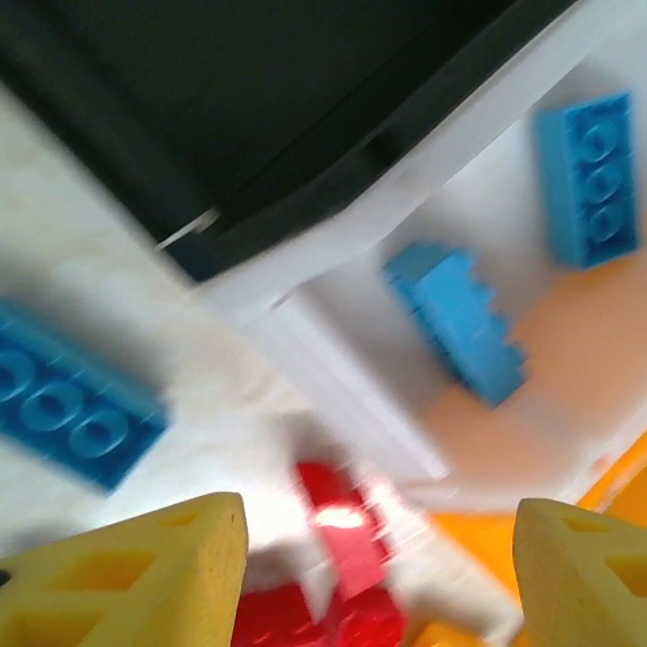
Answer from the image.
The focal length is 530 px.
An arrow in the image starts at the red lego @ [347, 529] and ends at the blue brick @ [28, 383]. Ignoring vertical movement, which way does it point, left or right?
Left
If the blue brick @ [28, 383] is going to bump into the red lego @ [347, 529] by moving sideways, it has to move which way in the picture, left or right?
Right
